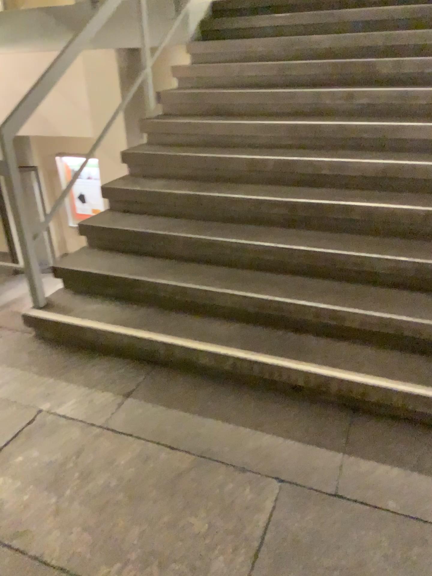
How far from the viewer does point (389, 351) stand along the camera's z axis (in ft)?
6.91

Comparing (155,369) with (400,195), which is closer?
(155,369)

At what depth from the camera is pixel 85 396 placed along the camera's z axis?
2.16 m

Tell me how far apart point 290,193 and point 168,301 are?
94 cm

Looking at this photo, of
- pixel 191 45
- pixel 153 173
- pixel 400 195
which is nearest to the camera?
pixel 400 195

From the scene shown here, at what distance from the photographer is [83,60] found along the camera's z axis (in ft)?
14.3

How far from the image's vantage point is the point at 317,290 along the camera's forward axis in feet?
7.62

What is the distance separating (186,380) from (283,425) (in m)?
0.52

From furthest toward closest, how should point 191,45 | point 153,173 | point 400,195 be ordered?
point 191,45 → point 153,173 → point 400,195

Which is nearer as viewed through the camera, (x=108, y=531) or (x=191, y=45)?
(x=108, y=531)

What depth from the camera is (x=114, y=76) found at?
4.42 metres

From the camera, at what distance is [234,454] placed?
5.94ft

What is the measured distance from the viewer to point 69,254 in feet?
9.12

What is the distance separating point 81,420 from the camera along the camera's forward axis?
2014mm

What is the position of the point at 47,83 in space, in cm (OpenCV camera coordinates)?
(-86, -102, 243)

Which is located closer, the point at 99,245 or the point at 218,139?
the point at 99,245

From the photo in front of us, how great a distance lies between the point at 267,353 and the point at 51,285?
139cm

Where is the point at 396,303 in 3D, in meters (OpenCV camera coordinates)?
(0.83, 0.10, 2.17)

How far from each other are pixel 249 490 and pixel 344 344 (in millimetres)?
826

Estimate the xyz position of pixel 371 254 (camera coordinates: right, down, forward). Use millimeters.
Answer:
(770, -135, 2332)

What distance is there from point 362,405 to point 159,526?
3.19 feet

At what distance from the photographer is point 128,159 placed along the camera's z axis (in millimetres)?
3234

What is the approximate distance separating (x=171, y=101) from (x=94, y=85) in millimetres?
1290
